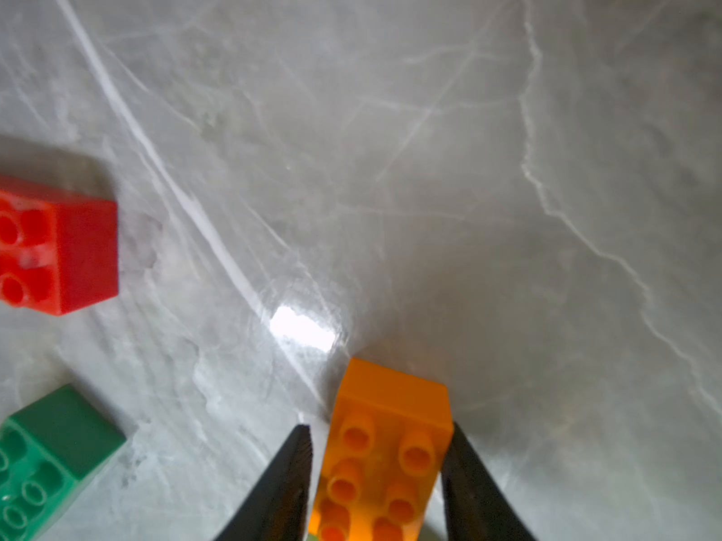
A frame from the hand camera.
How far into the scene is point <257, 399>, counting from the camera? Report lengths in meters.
0.110
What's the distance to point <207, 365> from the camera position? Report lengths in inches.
4.3
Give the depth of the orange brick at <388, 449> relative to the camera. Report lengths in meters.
0.081
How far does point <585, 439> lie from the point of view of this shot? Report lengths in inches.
3.7
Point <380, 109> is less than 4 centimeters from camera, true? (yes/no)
no
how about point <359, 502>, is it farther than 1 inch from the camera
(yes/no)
yes
